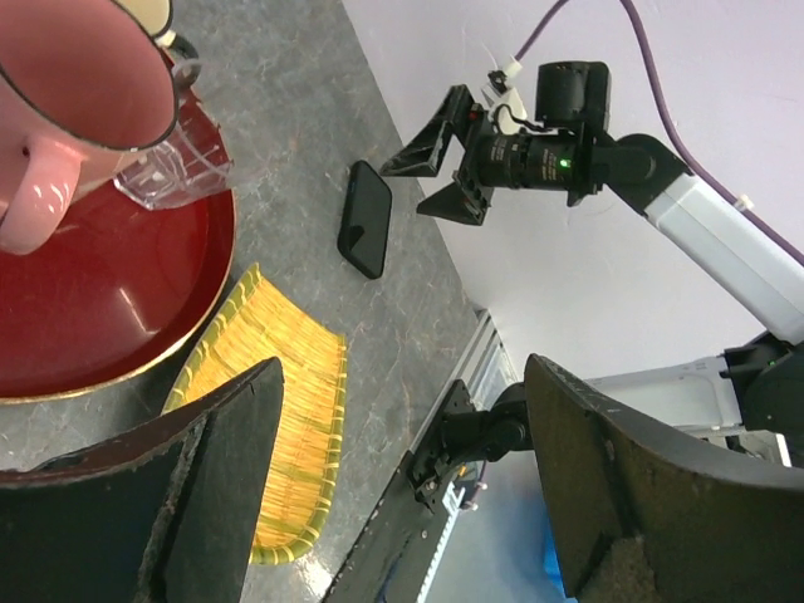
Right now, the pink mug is 25 cm from the gripper tips.
